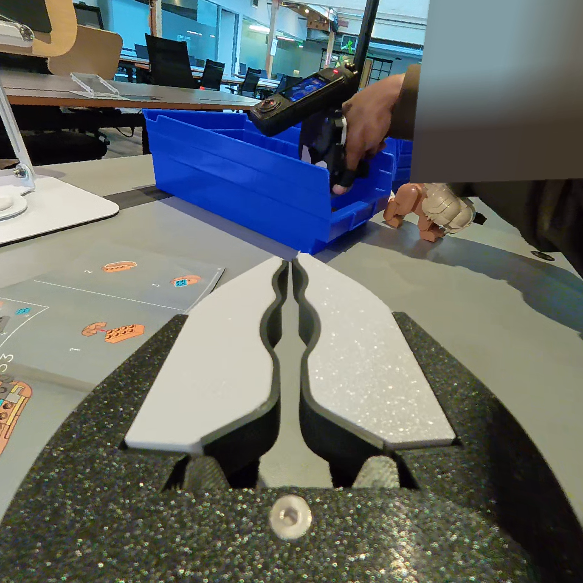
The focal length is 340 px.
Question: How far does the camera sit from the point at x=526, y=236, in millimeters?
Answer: ~427 mm

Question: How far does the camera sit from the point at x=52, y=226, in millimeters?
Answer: ~341 mm

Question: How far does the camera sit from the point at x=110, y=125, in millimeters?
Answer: ~1760 mm

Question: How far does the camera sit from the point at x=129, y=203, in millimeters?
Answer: ~434 mm

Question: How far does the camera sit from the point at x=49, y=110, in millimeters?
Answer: ~1503 mm

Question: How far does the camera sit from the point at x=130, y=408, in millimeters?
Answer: ~71 mm

